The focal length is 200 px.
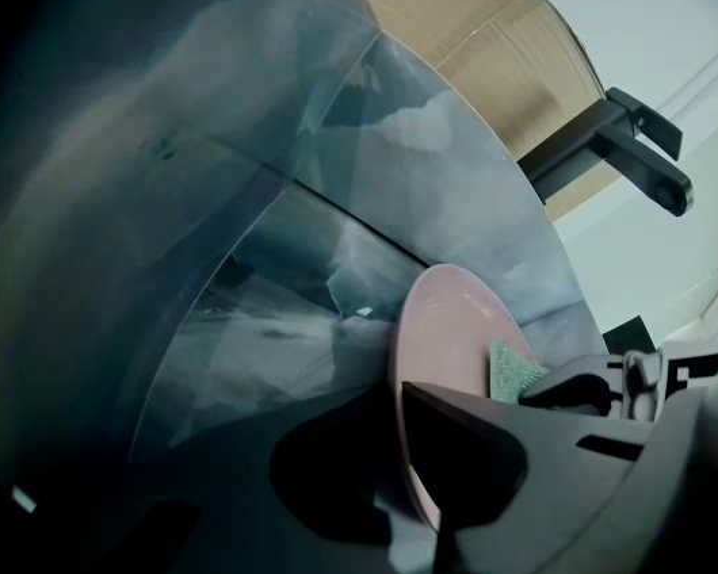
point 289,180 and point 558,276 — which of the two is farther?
point 558,276

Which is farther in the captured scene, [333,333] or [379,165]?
[379,165]

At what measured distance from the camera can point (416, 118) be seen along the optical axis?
0.110 m

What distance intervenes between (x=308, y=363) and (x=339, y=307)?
4.1 cm

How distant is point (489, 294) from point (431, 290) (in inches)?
3.85

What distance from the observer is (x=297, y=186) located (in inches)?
6.48

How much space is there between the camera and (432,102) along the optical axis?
0.099 meters

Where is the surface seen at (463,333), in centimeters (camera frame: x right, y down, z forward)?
(9.5, 4.3, 16.9)

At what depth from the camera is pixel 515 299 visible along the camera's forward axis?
0.236 m

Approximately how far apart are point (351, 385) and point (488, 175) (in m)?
0.177

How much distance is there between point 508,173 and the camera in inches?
4.77

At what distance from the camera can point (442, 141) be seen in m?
0.118

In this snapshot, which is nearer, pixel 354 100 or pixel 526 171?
pixel 354 100

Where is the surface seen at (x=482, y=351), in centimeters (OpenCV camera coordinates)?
(12.0, 6.4, 17.4)

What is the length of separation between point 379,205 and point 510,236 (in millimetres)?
130

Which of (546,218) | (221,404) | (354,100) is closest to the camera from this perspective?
(221,404)

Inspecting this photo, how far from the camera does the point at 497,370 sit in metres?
0.160

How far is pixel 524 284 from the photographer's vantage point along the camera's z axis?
211mm

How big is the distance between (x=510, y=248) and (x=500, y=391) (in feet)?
0.472

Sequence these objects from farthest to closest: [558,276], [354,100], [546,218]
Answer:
[558,276] > [546,218] > [354,100]

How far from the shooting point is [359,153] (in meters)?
0.138

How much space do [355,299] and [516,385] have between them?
0.181 meters

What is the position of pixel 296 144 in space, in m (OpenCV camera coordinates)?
(-0.043, -0.092, 0.117)
